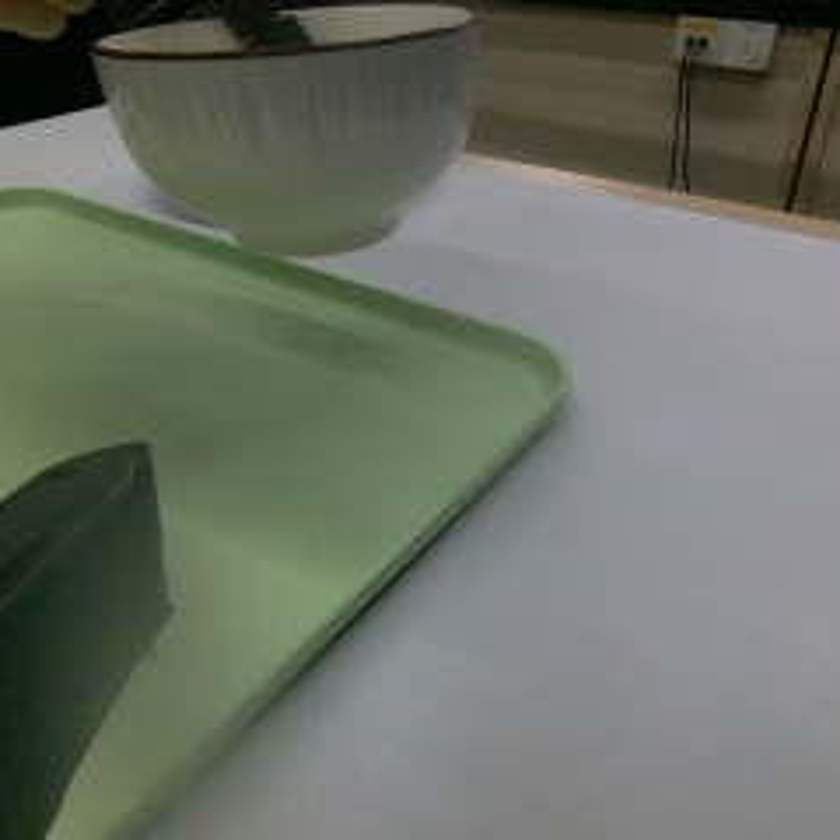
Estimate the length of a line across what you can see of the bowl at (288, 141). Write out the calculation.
Actual size ≈ 9.8 cm
Edge pixels: (131, 151), (472, 113)
Apparent size = √((472 - 131)² + (151 - 113)²) = 343 px
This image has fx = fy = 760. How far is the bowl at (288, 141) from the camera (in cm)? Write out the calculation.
Distance = focal length · actual size / apparent size = 760 · 9.8 / 343 = 21.7 cm
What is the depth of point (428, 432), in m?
0.261
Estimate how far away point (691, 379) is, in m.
0.295
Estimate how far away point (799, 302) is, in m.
0.353
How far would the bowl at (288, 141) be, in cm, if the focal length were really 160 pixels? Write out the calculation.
Distance = focal length · actual size / apparent size = 160 · 9.8 / 343 = 4.6 cm
